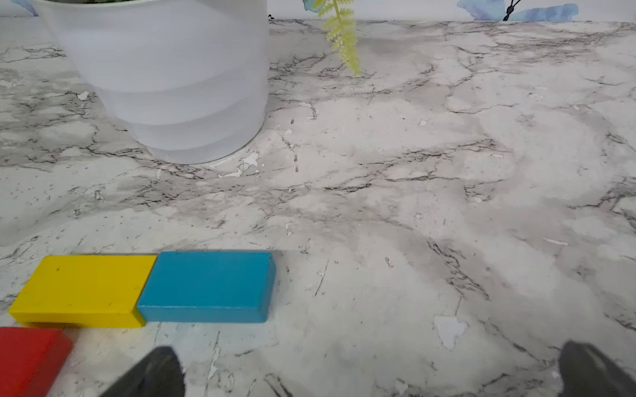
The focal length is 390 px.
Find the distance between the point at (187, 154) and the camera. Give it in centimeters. Approximately 27.6 centimeters.
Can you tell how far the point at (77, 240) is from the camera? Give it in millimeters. Approximately 256 millimeters.
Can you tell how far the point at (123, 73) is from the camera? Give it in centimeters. Approximately 21.5 centimeters.
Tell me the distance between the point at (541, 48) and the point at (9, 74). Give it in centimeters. Approximately 50.6 centimeters.
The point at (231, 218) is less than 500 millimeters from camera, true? Yep.
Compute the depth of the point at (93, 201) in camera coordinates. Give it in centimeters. Approximately 27.5 centimeters.
